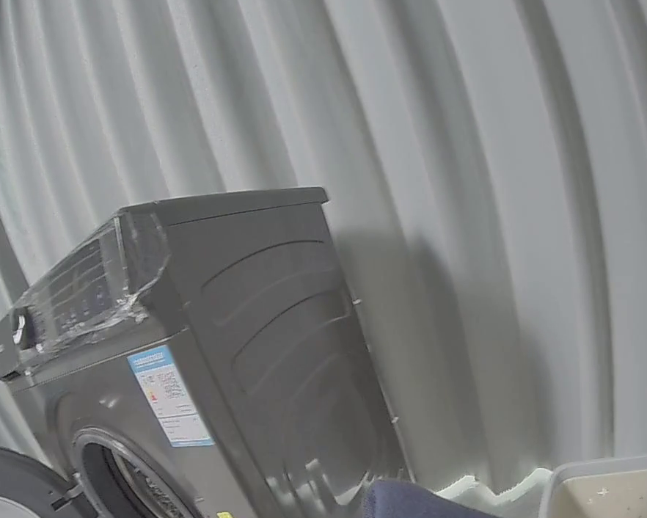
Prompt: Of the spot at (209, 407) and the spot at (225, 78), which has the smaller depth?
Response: The spot at (209, 407).

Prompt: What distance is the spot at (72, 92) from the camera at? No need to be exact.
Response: 1170 mm.

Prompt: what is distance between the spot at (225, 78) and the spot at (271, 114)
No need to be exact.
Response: 141 mm.

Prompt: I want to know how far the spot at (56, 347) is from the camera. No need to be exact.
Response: 435 mm.

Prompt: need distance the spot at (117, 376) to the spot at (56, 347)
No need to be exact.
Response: 122 mm.

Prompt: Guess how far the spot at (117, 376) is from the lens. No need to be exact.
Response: 392 mm.

